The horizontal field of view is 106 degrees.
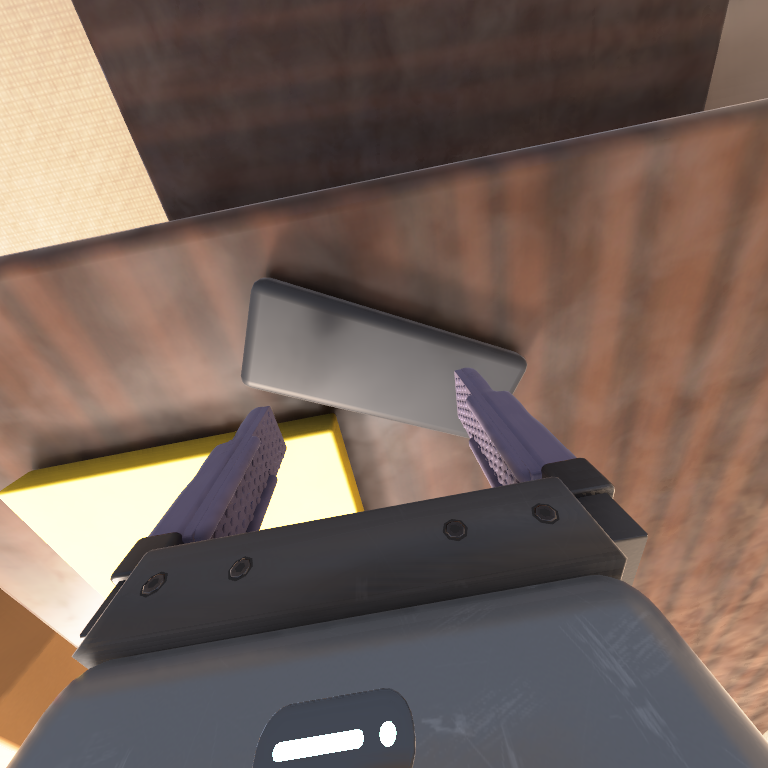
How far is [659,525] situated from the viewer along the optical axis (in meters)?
0.300

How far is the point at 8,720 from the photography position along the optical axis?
2.492 feet

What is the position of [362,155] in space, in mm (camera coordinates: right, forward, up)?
(-25, 338, 268)

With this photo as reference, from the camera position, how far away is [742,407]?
241 mm

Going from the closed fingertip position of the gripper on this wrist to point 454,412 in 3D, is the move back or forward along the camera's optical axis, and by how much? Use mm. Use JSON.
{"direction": "forward", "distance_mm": 46}

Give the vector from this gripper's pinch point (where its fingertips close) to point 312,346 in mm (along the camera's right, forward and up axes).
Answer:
(-34, 20, 37)

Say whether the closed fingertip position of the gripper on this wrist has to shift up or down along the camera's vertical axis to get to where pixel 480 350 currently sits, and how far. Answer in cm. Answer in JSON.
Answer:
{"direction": "up", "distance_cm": 3.5}

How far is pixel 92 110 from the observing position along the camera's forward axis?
2.298 feet

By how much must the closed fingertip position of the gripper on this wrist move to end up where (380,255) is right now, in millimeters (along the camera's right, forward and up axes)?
(7, 21, 92)

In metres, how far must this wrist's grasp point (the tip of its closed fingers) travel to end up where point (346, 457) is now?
0.087

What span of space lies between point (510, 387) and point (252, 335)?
0.166m

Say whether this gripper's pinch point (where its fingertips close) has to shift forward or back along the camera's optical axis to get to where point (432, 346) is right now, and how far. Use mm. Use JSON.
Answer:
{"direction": "forward", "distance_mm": 25}

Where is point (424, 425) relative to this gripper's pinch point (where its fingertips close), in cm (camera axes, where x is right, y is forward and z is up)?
(3.8, 5.0, -1.5)

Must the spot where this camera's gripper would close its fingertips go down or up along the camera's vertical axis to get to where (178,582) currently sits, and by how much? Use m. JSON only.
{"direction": "down", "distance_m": 0.025}

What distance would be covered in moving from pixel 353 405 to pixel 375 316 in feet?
0.197

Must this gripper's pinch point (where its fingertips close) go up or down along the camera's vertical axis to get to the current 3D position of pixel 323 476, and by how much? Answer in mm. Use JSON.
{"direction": "down", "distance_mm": 54}

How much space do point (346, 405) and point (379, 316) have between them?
2.45 inches

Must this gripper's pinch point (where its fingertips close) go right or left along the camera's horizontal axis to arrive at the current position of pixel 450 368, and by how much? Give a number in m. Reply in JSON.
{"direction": "right", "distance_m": 0.052}

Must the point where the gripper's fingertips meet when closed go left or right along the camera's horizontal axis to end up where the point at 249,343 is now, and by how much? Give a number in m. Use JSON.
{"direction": "left", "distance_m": 0.070}

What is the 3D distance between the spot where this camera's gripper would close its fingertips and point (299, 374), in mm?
55
